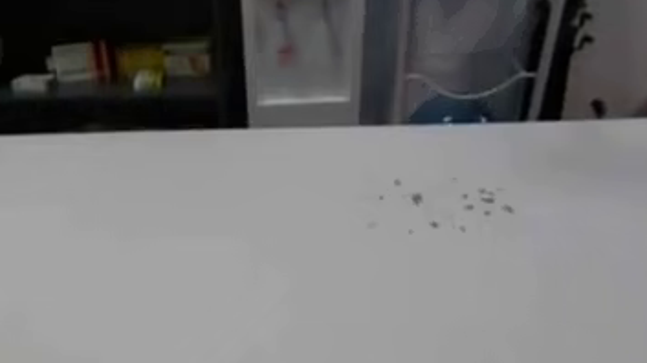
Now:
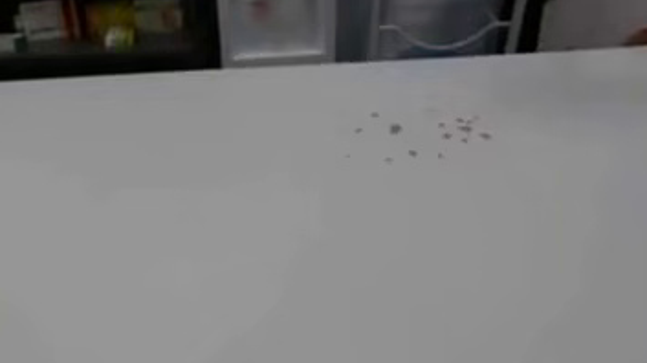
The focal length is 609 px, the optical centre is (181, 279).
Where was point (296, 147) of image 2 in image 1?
[317, 214]
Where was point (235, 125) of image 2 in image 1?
[258, 188]
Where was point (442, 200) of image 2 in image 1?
[463, 276]
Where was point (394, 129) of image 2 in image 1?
[416, 198]
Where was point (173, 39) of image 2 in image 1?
[199, 84]
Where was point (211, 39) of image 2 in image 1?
[236, 85]
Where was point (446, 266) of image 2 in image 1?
[466, 347]
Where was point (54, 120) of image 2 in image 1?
[81, 176]
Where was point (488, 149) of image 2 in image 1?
[510, 222]
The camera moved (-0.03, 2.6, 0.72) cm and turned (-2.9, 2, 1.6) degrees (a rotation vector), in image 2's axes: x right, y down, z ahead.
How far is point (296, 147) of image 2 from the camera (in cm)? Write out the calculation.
Match in image 1: (317, 214)
Lens distortion: small
Without the rotation = (317, 214) rotated by (2.9, -2, -1.6) degrees = (293, 180)
Shift in y = 180 − 147 = 33 px
Pixels from centre = 180 − 279 = -99 px
Depth = (focal length × move down − pixels from centre × move ahead) ÷ shift = (609 × 2.6 − (-99) × 0.72) ÷ 33 = (1583.4 − (-71.28)) ÷ 33 = 1654.68 ÷ 33 = 50.1 cm
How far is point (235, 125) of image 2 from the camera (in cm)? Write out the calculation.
Match in image 1: (258, 188)
Lens distortion: small
Without the rotation = (258, 188) rotated by (2.9, -2, -1.6) degrees = (234, 155)
Shift in y = 155 − 125 = 30 px
Pixels from centre = 155 − 279 = -124 px
Depth = (focal length × move down − pixels from centre × move ahead) ÷ shift = (609 × 2.6 − (-124) × 0.72) ÷ 30 = (1583.4 − (-89.28)) ÷ 30 = 1672.68 ÷ 30 = 55.8 cm
